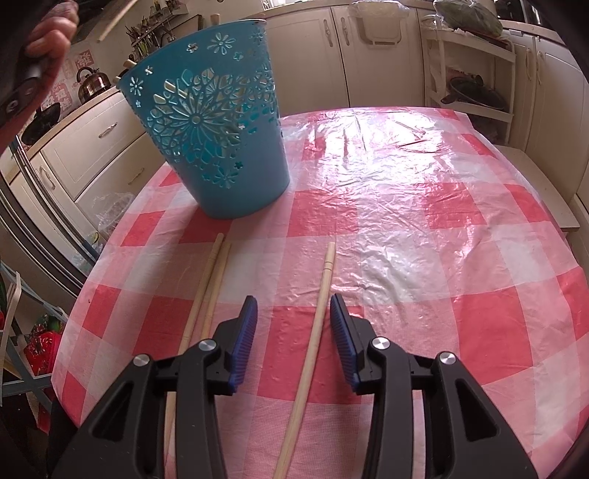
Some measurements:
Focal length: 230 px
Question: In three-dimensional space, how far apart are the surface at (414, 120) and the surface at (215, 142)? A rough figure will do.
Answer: roughly 29 cm

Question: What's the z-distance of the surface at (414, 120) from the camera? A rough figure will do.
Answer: It's roughly 26 cm from the lens.

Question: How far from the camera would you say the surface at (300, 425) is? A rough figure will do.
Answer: 9 cm or so.

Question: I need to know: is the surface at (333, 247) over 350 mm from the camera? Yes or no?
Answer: No.

